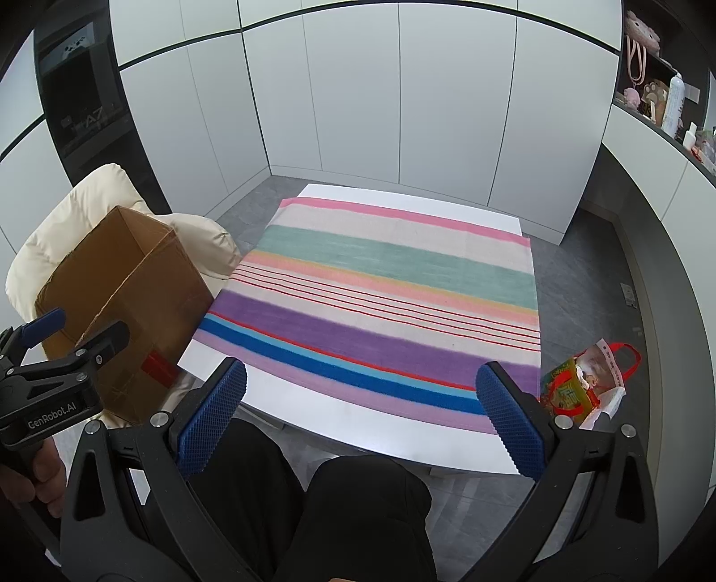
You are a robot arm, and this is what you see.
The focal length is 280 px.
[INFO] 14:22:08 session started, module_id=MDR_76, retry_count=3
<question>Distance from the spot at (520, 99) to the striped cloth seen at (394, 296)? Measure in mm. Reply in plain English.</question>
<answer>Approximately 998 millimeters.</answer>
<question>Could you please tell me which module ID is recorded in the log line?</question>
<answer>The module ID recorded is MDR_76.</answer>
<question>The spot at (480, 162) from the spot at (405, 366), distance? Measure in mm. Reply in plain English.</question>
<answer>Around 1079 millimeters, point to point.</answer>
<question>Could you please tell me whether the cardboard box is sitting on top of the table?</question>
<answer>No, it isn't.</answer>
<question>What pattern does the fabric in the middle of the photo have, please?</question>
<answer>Multicoloured stripes</answer>
<question>Can you tell how far the striped cloth seen at (394, 296) is from the camera? Measure in mm. Reply in plain English.</question>
<answer>443 millimeters from the camera.</answer>
<question>depth check: the spot at (480, 162) beyond the white table seen at (358, 443)?</question>
<answer>yep</answer>
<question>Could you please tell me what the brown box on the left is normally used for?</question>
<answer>It is normally used for storing or shipping things.</answer>
